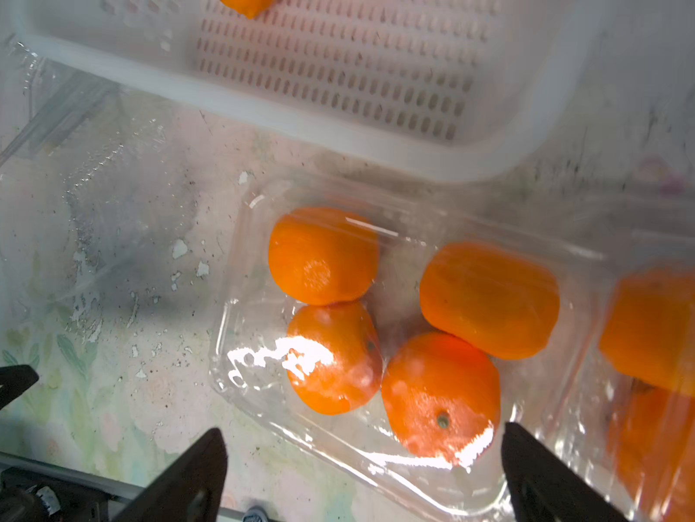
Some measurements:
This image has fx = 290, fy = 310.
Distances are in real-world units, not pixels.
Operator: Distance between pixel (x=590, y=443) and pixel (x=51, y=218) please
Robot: 606 mm
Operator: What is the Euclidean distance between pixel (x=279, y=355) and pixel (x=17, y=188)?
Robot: 452 mm
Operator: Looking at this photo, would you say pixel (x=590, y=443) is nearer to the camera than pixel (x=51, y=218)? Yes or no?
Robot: yes
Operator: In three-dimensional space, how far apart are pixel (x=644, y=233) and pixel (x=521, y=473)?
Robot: 185 mm
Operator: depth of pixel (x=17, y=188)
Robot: 417 mm
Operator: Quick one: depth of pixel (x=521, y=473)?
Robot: 79 mm
